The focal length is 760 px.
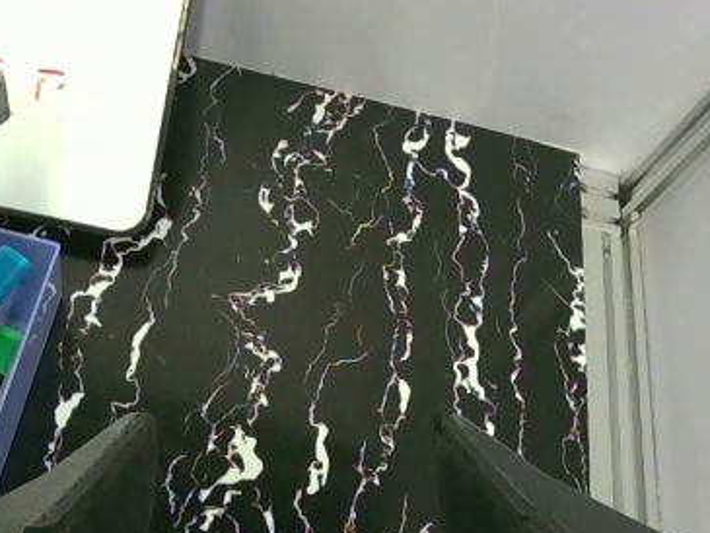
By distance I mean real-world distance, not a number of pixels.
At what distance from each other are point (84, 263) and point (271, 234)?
5.80 inches

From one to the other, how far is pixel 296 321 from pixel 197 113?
0.690ft

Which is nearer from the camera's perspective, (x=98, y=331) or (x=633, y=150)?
(x=98, y=331)

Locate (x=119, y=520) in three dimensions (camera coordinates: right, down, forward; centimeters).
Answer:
(-3.8, 4.1, 11.7)

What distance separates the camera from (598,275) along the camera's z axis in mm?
687

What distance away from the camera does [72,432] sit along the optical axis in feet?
1.620

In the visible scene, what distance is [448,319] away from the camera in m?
0.614

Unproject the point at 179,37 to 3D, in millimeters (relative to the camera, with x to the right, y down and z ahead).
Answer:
(-123, -159, 537)

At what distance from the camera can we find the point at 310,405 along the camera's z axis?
0.547m

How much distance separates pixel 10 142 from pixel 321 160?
0.253 meters

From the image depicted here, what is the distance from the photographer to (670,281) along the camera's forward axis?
686mm

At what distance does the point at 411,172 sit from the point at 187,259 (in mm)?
217

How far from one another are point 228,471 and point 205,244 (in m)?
0.183

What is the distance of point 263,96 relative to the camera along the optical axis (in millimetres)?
686

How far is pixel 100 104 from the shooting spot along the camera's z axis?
0.536 m

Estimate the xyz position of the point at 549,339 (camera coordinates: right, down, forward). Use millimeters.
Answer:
(157, 60, 628)

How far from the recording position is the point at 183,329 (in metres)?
0.553

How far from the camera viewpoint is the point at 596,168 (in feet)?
2.474

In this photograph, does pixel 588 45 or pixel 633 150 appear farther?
pixel 633 150

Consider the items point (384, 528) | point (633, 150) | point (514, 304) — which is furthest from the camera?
point (633, 150)

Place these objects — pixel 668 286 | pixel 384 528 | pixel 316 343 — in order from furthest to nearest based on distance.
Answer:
pixel 668 286
pixel 316 343
pixel 384 528

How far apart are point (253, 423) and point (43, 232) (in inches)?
8.53

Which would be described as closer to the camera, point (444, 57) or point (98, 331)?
point (98, 331)
